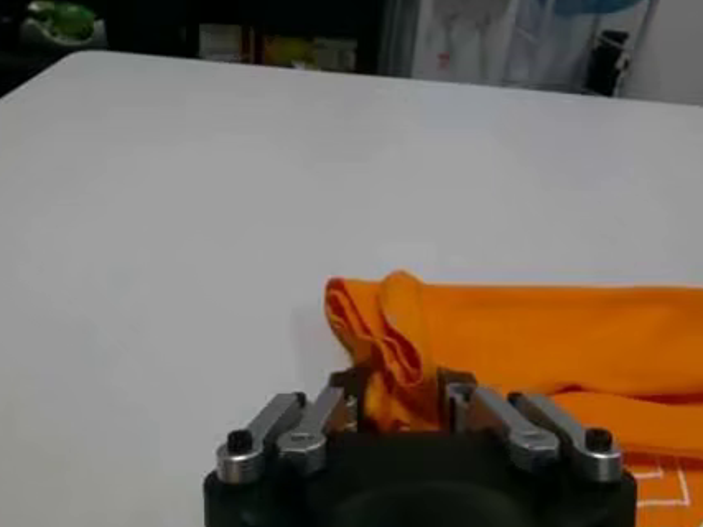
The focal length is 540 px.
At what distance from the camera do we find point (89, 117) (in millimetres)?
413

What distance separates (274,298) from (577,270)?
0.169m

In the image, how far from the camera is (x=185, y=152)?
1.242 feet

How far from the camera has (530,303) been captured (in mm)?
262

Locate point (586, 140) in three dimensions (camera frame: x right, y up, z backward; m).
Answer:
(0.208, 0.108, -0.464)

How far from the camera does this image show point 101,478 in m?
0.182

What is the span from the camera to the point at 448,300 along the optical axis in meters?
0.259

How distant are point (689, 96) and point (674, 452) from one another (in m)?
2.465

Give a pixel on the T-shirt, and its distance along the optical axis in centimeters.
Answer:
(634, 358), 25.5 centimeters

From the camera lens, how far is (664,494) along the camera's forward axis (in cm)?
22.4

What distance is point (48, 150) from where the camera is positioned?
36.5 cm

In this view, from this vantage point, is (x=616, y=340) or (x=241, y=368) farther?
(x=616, y=340)

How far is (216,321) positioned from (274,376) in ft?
0.138

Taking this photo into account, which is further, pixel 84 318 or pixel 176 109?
pixel 176 109

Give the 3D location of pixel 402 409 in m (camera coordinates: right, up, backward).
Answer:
(0.022, -0.063, -0.234)

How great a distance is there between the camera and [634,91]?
2150mm

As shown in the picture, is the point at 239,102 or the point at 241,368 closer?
the point at 241,368

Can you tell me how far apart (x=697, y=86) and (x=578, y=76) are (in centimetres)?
57.6
